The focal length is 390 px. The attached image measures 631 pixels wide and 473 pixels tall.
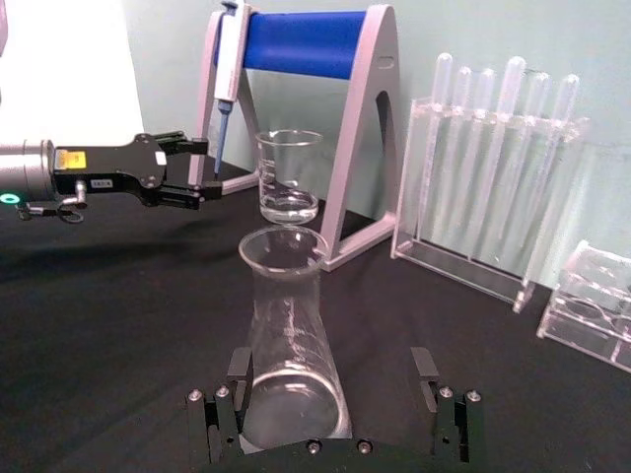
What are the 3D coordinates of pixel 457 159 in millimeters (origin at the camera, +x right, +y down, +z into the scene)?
(168, -90, 450)

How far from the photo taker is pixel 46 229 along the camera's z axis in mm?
516

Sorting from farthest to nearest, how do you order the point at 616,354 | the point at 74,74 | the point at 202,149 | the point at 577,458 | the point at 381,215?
the point at 74,74 > the point at 381,215 > the point at 202,149 > the point at 616,354 > the point at 577,458

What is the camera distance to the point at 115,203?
0.60 m

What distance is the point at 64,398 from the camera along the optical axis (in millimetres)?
280

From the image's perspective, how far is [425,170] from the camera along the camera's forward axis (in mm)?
439

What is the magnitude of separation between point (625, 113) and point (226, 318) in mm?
402

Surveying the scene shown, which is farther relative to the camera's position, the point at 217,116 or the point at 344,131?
the point at 217,116

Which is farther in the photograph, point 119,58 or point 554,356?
point 119,58

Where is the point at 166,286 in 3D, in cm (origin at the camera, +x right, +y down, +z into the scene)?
(-15.5, 5.2, 40.9)

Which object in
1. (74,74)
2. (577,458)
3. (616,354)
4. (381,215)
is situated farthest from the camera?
(74,74)

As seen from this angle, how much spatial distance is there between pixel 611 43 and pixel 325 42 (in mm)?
262

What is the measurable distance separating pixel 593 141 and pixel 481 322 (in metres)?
0.20

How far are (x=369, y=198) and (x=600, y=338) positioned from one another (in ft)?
1.07

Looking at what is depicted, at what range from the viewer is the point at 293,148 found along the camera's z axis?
501mm

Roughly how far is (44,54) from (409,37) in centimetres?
80.9

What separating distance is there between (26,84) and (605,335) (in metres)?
1.09

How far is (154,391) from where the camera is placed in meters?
0.29

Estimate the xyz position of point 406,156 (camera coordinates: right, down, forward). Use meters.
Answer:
(0.102, -0.088, 0.423)

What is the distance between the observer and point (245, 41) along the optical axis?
500mm

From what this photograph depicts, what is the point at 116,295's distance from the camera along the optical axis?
39.3 cm

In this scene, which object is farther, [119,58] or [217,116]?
[119,58]

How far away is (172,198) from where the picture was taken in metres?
0.37
